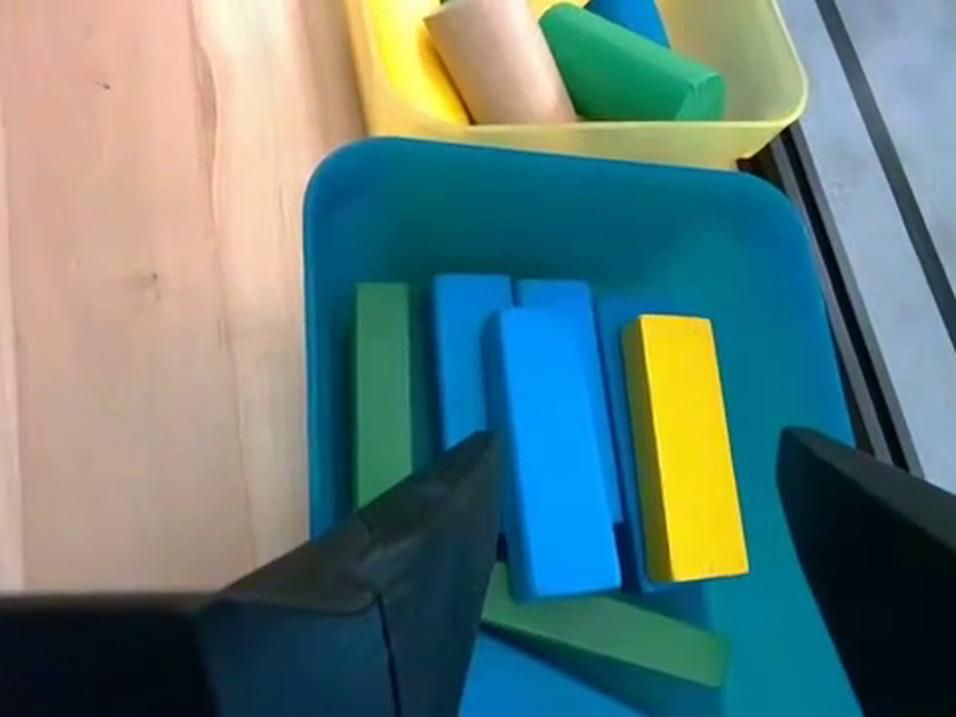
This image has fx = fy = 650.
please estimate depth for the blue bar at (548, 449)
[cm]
~17 centimetres.
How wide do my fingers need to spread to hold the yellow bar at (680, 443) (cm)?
~3 centimetres.
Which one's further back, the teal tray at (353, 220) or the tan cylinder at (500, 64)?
The tan cylinder.
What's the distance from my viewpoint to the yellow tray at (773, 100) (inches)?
~8 inches.
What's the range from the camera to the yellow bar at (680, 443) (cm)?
~18 centimetres.
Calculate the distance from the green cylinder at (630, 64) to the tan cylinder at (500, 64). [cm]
~4 centimetres.
